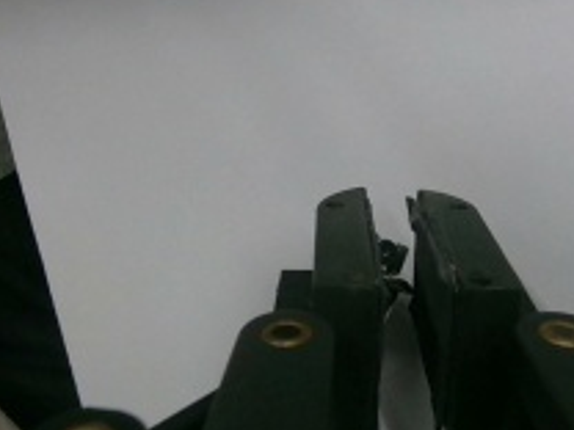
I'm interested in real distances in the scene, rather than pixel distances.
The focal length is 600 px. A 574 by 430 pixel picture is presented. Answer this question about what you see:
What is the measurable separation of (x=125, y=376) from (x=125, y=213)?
0.04 metres

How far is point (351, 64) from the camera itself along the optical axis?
15.1cm

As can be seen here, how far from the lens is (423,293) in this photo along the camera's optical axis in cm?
8.7

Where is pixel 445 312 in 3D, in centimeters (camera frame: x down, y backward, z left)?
(1.3, -7.5, -2.0)

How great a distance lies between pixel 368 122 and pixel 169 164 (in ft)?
0.16

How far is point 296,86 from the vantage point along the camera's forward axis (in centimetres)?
15.2

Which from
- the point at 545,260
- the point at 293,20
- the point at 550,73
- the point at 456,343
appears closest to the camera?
the point at 456,343

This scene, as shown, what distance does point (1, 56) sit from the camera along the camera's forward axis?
0.603ft

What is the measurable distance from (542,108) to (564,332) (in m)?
0.08

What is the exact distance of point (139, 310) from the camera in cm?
12.9

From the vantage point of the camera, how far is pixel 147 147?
0.15 m

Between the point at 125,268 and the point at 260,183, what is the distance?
0.04 metres

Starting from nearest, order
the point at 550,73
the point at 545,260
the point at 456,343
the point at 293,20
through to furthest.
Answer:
the point at 456,343
the point at 545,260
the point at 550,73
the point at 293,20

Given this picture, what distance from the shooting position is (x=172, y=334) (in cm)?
12.4

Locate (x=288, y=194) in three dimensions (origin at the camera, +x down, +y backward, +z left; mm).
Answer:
(-5, -135, -1)

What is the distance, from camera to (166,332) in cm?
12.5

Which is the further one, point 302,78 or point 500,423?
point 302,78

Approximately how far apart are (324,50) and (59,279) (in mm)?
85

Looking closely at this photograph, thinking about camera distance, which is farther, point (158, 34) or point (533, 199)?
point (158, 34)

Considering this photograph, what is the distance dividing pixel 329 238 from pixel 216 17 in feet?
0.35

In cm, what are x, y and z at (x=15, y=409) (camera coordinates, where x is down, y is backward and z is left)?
(6.1, -19.8, 8.5)

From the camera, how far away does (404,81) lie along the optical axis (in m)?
0.14

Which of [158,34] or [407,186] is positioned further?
[158,34]
